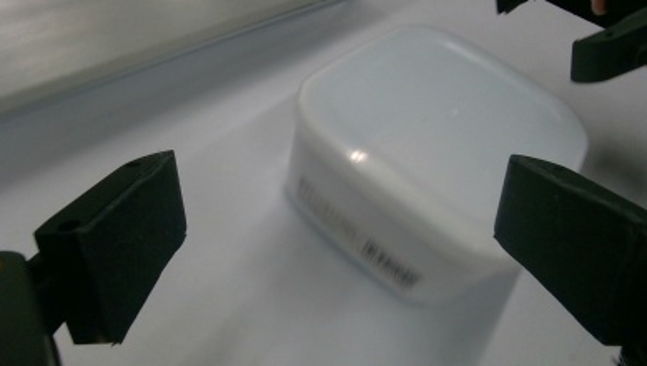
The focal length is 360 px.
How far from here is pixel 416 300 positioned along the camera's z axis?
0.173 metres

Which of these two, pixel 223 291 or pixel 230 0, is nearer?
pixel 223 291

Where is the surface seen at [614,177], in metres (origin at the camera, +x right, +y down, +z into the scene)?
(0.216, -0.004, 0.271)

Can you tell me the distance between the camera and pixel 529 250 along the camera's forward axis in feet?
0.285

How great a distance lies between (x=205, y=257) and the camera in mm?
165

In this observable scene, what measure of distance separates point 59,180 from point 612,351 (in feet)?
0.938

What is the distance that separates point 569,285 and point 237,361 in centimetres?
12.0

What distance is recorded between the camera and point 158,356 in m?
0.138

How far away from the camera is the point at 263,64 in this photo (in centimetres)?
25.7

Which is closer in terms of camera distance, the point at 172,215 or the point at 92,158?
the point at 172,215

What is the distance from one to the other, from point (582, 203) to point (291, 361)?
12.1cm

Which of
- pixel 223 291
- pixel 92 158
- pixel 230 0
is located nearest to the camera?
pixel 223 291

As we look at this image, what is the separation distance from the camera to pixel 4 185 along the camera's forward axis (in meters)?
0.164

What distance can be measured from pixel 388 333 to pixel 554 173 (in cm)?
10.9

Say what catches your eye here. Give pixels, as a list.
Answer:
- box (438, 157)

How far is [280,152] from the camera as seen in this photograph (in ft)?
0.698

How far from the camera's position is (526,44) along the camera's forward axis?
364 mm

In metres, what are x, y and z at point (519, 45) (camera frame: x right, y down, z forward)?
(0.195, -0.137, 0.359)
